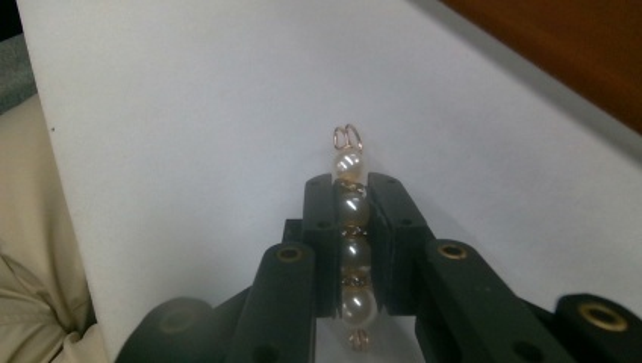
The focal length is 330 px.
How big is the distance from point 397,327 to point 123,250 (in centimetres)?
10.0

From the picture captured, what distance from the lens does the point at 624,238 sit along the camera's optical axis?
0.105 meters

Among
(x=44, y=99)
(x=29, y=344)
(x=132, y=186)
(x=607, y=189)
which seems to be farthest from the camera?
(x=29, y=344)

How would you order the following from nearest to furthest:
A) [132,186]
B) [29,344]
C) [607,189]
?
[607,189], [132,186], [29,344]

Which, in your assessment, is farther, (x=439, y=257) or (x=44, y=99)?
(x=44, y=99)

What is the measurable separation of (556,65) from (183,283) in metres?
0.169

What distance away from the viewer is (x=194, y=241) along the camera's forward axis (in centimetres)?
12.0

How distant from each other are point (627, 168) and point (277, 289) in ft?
0.435

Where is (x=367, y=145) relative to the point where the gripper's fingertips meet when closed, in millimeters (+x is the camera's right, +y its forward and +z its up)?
(10, 19, 23)

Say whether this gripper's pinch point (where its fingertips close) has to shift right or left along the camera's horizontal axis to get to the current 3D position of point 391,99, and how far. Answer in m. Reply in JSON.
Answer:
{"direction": "right", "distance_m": 0.022}

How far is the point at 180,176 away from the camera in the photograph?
0.439ft

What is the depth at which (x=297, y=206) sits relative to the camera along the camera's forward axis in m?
0.122

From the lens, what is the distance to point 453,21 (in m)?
0.161

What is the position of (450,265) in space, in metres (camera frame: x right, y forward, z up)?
(0.025, 0.063, -0.016)

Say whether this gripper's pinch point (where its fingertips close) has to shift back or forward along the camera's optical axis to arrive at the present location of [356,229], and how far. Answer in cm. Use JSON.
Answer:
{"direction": "back", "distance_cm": 2.0}

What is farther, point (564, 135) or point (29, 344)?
point (29, 344)

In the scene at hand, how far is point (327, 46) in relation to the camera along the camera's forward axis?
6.35 inches

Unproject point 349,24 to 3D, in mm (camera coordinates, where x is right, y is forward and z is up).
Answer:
(15, 167, 80)

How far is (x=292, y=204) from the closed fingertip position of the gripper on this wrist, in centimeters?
2.2

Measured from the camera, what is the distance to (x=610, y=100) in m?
0.124

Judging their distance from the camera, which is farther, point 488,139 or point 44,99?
point 44,99

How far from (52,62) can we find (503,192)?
0.229 metres

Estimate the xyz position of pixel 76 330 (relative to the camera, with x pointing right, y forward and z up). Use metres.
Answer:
(-0.225, 0.302, -0.137)

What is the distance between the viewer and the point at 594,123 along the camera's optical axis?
0.414ft

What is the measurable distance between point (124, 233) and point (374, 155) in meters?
0.100

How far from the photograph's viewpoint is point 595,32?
0.384ft

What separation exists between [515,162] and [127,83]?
7.01 inches
